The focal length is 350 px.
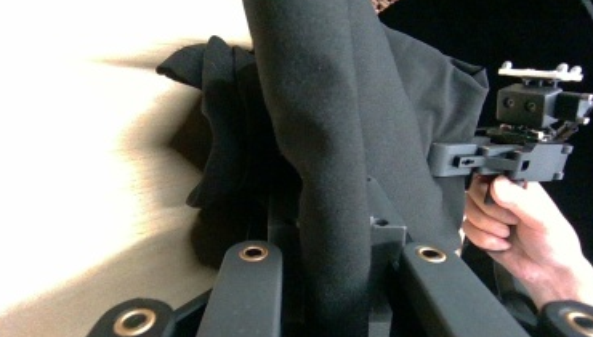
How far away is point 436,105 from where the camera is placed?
239mm

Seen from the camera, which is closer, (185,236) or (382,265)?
(382,265)

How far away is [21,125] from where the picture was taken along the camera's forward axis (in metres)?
0.086

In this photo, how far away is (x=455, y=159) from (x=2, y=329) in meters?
0.259

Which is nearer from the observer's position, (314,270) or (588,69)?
(314,270)

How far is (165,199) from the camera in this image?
110mm

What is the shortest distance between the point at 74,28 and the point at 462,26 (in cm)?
134.1

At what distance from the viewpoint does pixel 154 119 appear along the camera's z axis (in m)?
0.120

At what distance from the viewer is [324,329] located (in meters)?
0.070

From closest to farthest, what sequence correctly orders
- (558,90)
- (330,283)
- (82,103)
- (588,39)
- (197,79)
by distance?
(330,283), (82,103), (197,79), (558,90), (588,39)

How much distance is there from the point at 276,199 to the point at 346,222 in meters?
0.032

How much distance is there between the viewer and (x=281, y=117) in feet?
0.218

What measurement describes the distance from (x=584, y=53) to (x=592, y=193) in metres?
0.427

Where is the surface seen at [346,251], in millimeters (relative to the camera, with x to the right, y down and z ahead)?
(10, 16, 68)

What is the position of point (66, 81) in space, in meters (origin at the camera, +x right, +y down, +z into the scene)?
(-0.067, -0.026, 0.100)

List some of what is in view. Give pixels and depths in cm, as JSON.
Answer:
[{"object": "black cloth", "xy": [327, 143], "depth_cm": 6.5}]

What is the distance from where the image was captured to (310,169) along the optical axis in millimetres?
67

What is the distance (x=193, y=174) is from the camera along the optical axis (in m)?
0.107
